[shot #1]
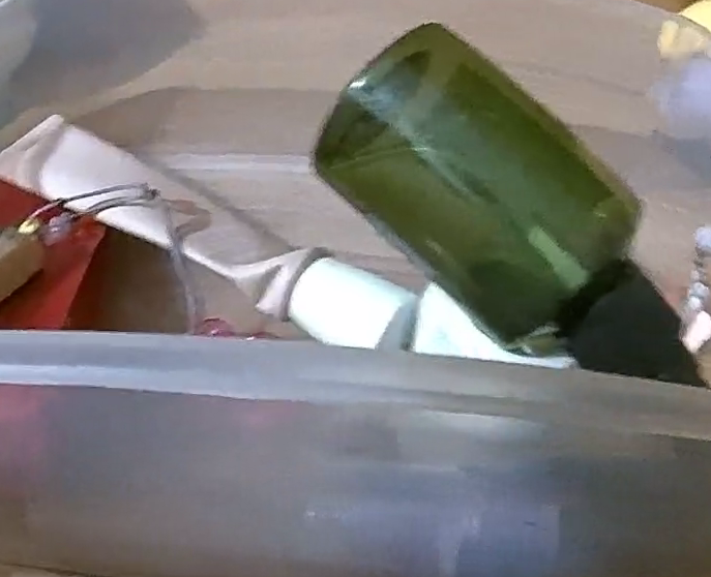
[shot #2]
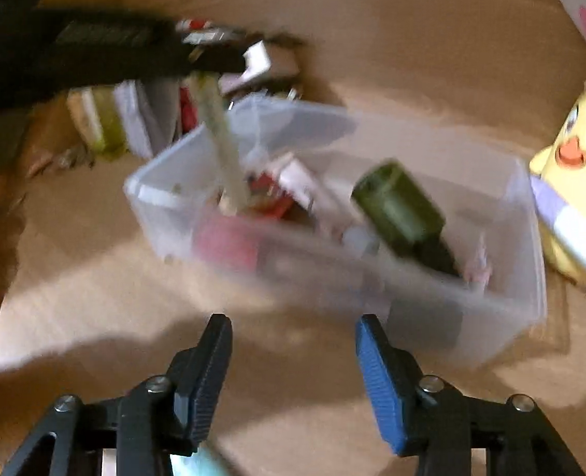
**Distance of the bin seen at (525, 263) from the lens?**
14.7 cm

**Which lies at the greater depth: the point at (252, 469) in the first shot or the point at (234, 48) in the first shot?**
the point at (234, 48) in the first shot

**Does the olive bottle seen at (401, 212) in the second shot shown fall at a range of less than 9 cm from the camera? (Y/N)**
N

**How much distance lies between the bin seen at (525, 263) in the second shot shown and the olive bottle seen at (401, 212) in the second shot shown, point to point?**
8.3 cm

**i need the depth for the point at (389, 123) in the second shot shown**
24.5 cm

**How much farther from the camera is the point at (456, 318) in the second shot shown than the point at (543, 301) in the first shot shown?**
2.1 cm

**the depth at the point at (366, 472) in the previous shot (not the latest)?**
7.1 cm

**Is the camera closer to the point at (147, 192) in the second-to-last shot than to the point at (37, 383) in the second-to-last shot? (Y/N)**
N

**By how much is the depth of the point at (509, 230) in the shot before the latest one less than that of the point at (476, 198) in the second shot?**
13.5 cm

